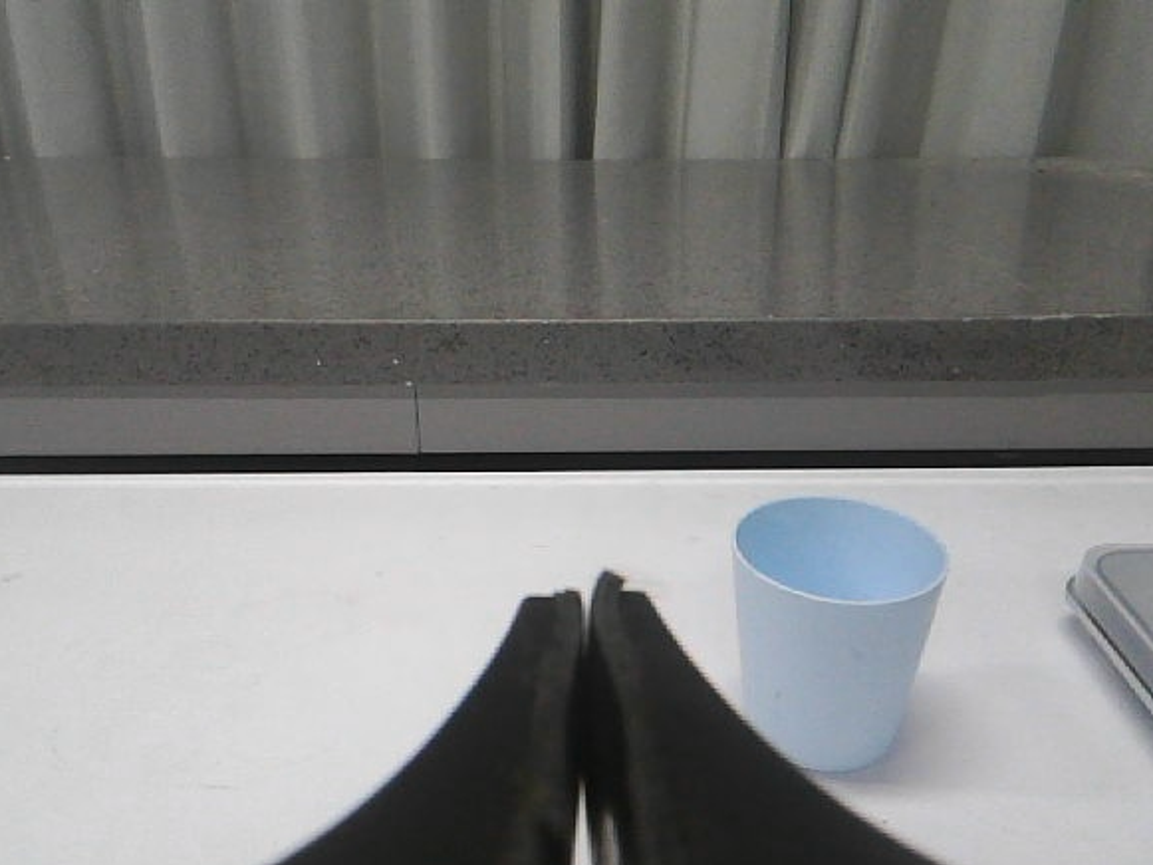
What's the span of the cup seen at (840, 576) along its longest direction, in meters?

0.101

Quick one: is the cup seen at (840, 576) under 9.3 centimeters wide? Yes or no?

Yes.

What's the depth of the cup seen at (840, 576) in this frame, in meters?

0.389

